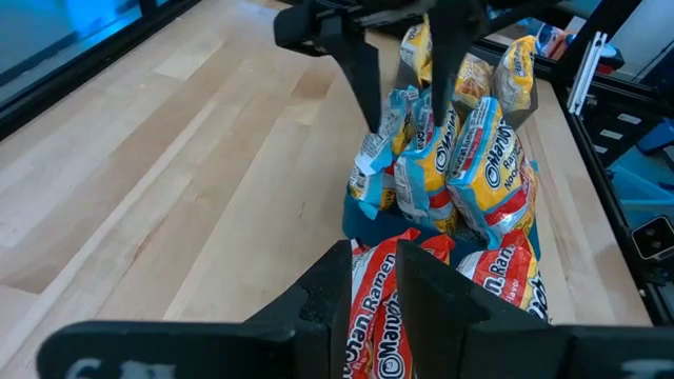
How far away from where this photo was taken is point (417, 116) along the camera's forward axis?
0.914 ft

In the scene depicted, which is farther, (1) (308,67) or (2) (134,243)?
(1) (308,67)

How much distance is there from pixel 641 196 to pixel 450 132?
2204mm

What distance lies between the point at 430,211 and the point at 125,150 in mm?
328

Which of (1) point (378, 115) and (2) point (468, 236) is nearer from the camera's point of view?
(1) point (378, 115)

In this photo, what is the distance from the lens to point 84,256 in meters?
0.288

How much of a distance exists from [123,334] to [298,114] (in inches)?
17.92

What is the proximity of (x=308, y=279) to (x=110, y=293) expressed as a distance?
274mm

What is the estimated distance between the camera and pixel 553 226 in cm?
43.1

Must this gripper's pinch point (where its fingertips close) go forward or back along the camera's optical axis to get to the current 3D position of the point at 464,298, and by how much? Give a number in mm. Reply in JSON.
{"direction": "back", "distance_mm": 42}

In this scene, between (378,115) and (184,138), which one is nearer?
(378,115)

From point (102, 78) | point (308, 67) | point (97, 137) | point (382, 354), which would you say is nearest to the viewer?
point (382, 354)

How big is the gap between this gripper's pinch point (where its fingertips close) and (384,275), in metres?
0.098

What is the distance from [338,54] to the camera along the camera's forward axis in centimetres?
24.9

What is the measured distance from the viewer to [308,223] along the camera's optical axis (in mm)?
356

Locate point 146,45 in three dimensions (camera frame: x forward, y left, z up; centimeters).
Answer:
(50.4, 28.9, 22.0)

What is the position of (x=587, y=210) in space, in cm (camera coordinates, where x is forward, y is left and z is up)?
(46.5, -34.0, -2.4)

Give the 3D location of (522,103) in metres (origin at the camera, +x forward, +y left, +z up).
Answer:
(0.455, -0.245, 0.120)

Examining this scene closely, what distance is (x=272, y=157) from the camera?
40.9 cm

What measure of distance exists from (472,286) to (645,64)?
12.506 feet

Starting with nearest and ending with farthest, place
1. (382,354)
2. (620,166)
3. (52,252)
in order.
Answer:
(382,354) < (52,252) < (620,166)

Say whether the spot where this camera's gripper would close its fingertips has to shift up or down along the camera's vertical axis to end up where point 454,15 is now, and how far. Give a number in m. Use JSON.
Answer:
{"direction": "up", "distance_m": 0.129}

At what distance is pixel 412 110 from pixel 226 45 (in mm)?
399

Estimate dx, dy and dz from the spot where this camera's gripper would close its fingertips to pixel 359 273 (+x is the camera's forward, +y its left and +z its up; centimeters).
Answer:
(9.7, -0.2, -3.0)

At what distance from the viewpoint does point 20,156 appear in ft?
1.110

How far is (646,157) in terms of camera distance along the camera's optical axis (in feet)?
7.277

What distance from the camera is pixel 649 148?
7.573 feet
